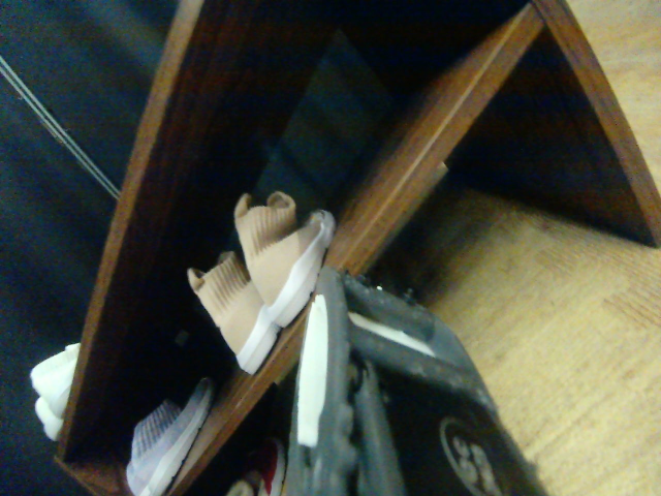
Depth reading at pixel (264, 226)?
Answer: 20.0 centimetres
